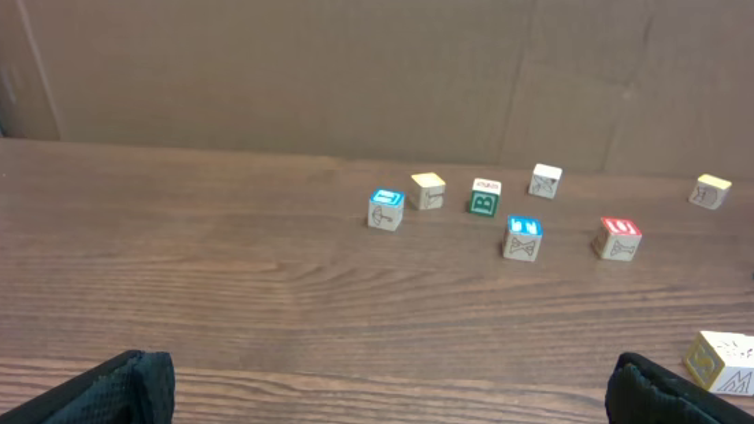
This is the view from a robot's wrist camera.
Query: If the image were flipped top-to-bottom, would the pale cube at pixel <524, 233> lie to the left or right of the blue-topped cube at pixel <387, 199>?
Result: Right.
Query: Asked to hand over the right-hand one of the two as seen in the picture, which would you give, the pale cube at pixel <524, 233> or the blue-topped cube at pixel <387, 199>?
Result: The pale cube.
